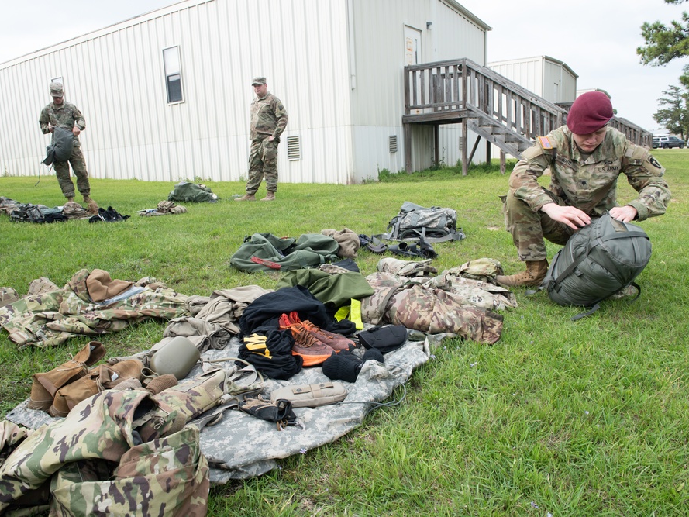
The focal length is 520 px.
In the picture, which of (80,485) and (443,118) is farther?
(443,118)

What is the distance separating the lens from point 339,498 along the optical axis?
1.84 metres

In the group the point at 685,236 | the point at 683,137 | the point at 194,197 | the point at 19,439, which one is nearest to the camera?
the point at 19,439

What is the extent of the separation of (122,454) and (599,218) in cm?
304

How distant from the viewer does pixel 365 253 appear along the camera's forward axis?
5220 mm

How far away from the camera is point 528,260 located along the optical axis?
3.98m

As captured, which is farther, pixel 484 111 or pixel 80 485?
pixel 484 111

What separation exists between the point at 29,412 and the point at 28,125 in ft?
64.6

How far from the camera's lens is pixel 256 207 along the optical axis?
8.34 meters

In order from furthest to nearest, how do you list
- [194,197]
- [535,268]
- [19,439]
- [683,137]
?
1. [683,137]
2. [194,197]
3. [535,268]
4. [19,439]

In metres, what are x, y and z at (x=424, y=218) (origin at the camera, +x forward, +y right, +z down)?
(5.84, 0.89, -0.44)

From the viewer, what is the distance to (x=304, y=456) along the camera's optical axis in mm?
2046

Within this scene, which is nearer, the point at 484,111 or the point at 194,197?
the point at 194,197

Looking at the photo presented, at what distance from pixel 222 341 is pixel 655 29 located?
22524mm

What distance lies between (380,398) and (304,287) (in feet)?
4.39

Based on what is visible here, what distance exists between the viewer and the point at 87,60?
16207mm

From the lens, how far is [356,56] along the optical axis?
1165 centimetres

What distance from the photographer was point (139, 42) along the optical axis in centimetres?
1482

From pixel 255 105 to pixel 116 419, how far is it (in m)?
8.42

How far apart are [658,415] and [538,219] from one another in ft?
6.40

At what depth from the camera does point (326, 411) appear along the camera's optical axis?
2.27 m

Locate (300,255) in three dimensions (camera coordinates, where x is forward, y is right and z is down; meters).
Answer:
(4.75, -0.41, -0.03)

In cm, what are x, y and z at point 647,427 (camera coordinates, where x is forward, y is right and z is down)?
(215, 124, 69)
